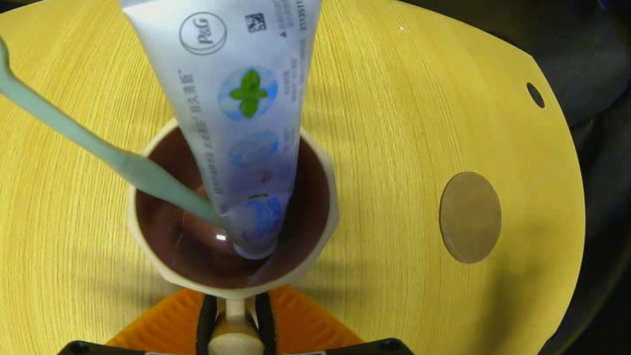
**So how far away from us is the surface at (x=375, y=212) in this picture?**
It's about 25.0cm away.

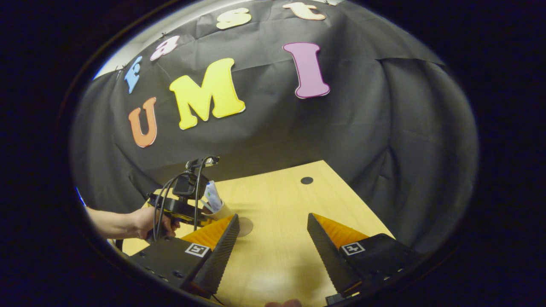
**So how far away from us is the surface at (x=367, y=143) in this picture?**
It's about 57.4cm away.

